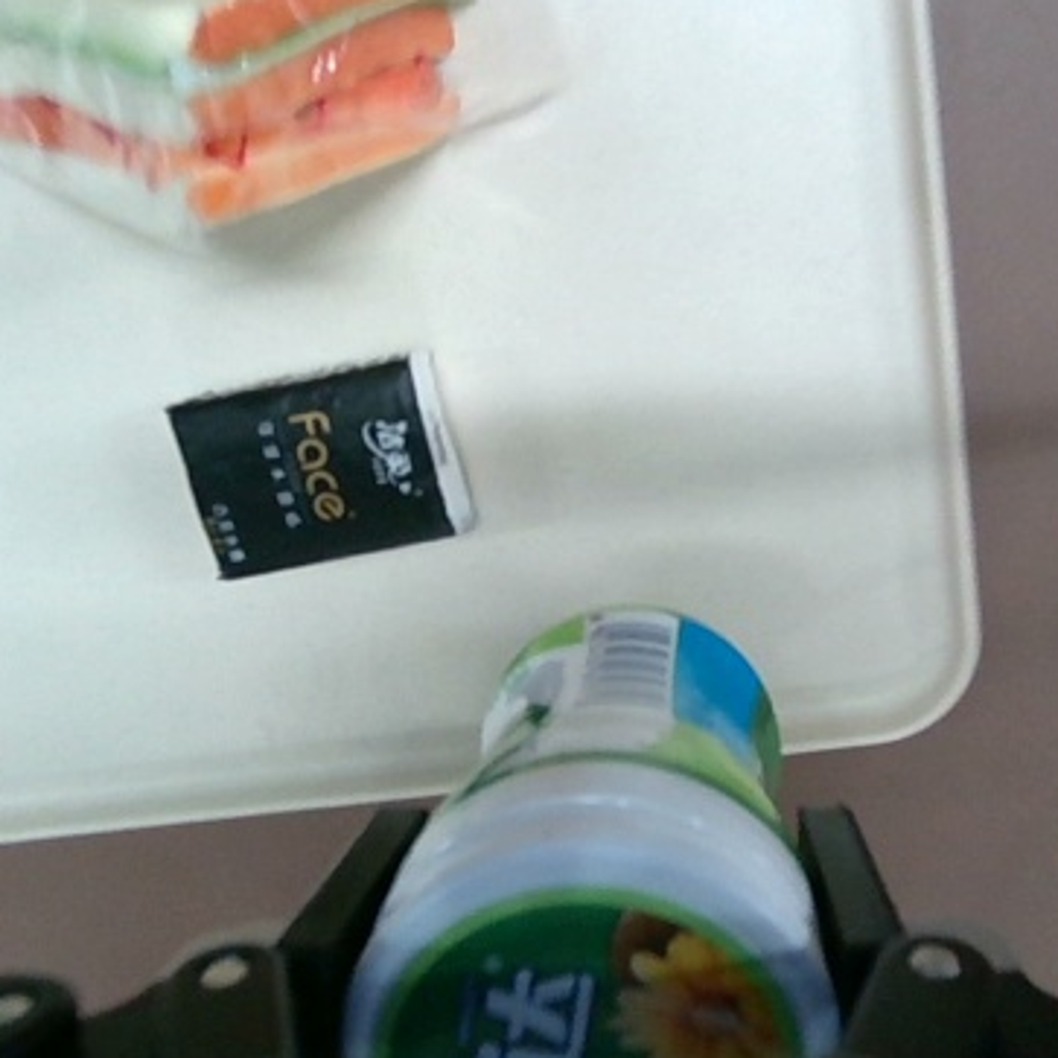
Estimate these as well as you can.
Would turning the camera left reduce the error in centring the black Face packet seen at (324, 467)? yes
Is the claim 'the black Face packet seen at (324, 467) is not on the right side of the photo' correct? yes
